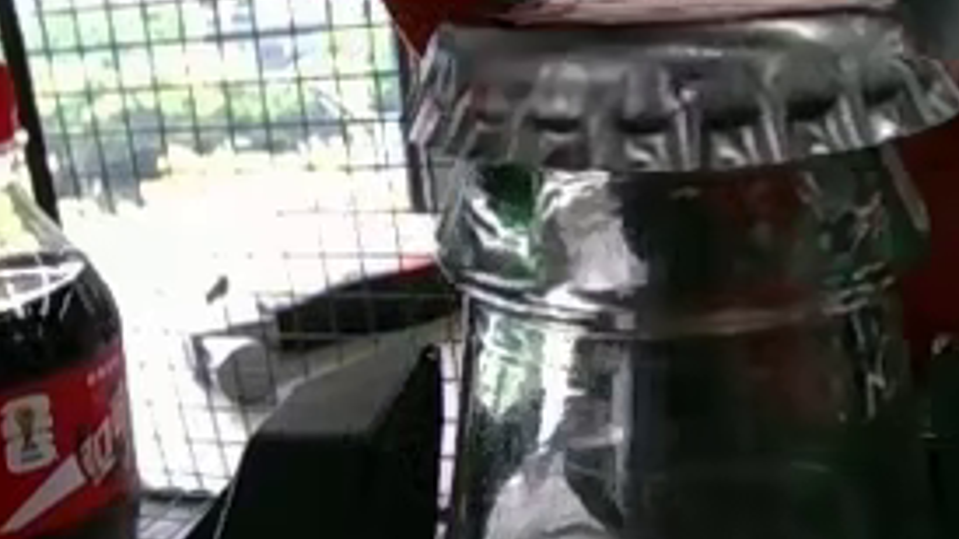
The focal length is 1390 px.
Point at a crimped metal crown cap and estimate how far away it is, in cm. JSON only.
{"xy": [789, 71], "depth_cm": 7.6}
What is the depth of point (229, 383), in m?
0.55
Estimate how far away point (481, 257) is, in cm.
8.4
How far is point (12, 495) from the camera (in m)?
0.29
